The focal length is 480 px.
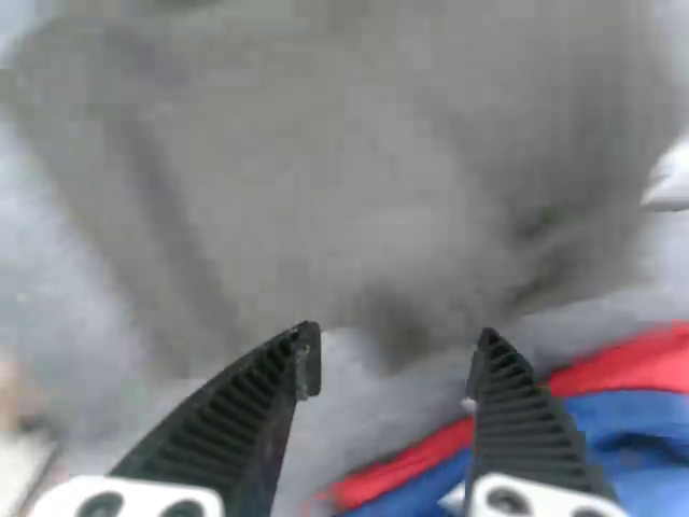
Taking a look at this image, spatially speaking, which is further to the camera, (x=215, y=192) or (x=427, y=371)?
(x=427, y=371)

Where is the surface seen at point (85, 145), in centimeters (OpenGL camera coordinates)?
(-8.1, 3.4, -14.6)

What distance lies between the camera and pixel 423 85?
0.514 ft

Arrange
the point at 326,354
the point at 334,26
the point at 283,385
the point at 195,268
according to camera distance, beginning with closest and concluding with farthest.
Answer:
the point at 283,385 → the point at 334,26 → the point at 195,268 → the point at 326,354

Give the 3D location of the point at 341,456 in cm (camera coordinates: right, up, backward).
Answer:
(-0.6, -8.4, -20.8)

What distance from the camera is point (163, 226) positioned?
15.9 centimetres

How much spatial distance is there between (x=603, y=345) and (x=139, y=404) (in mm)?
188

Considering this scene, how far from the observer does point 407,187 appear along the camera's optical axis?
0.551ft

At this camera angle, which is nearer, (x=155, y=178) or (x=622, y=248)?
(x=155, y=178)

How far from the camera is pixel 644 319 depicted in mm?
204

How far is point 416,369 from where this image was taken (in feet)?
0.65

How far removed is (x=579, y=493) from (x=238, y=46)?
0.14 m

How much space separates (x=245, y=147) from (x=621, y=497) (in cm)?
16.6

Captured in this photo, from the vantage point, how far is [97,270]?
0.16 metres

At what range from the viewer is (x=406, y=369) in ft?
0.65

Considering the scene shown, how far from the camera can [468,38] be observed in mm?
154

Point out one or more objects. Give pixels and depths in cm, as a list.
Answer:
- red shirt [431, 464]: 18.7 cm

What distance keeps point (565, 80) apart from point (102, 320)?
0.585 ft
